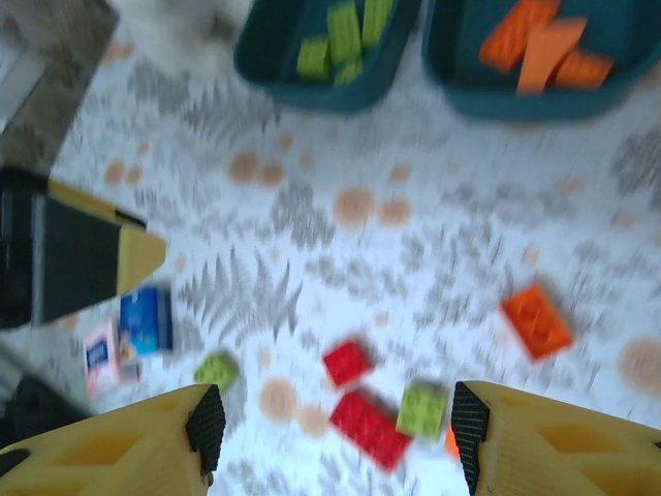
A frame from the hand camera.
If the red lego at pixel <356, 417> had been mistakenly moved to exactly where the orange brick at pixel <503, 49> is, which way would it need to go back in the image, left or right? Left
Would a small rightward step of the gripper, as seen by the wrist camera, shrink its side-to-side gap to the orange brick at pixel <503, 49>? Yes
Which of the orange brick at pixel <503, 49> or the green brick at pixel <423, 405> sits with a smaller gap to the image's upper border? The orange brick
